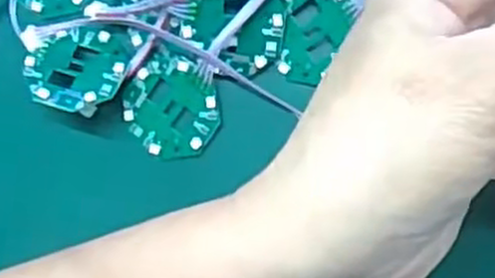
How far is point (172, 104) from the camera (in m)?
0.278
